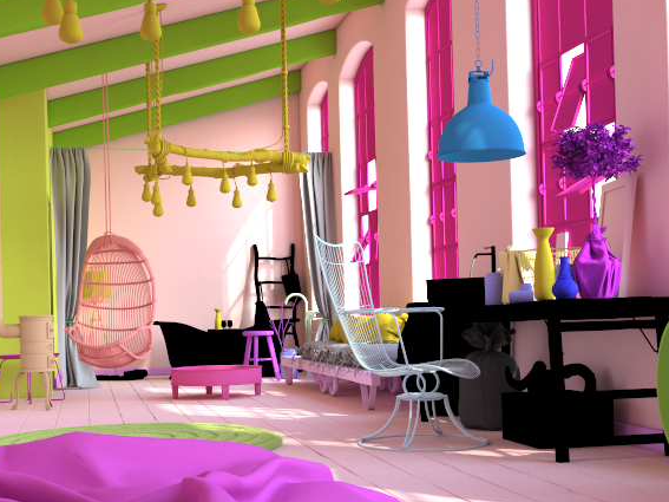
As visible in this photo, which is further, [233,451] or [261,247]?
[261,247]

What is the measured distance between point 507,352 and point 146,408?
10.7 feet

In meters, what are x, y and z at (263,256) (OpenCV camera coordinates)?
(-0.97, 0.08, 14.26)

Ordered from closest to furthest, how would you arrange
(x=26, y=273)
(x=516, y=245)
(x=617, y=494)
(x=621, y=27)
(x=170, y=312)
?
1. (x=617, y=494)
2. (x=621, y=27)
3. (x=516, y=245)
4. (x=26, y=273)
5. (x=170, y=312)

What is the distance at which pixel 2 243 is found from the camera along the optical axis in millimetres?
10427

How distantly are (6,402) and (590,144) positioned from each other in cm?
651

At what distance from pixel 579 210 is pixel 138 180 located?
8237 millimetres

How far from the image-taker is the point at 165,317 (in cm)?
1398

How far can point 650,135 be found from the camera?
572 centimetres

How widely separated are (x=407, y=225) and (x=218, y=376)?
2254mm

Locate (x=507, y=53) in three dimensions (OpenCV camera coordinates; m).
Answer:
(1.22, -1.39, 7.60)

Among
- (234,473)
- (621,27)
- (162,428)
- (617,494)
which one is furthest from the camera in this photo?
(162,428)

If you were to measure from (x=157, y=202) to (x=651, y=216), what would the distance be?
492 cm

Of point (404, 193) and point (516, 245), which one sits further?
point (404, 193)

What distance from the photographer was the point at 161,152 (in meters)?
9.12

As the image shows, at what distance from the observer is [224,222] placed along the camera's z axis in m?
14.3

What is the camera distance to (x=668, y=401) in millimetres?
5196

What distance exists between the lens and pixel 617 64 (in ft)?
19.9

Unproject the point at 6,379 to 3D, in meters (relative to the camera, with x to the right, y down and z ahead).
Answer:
(-3.31, 1.30, 10.34)

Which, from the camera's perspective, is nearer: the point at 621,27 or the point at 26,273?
the point at 621,27

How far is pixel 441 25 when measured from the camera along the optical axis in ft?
31.4

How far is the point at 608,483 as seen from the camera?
459 centimetres

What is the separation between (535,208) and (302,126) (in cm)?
721
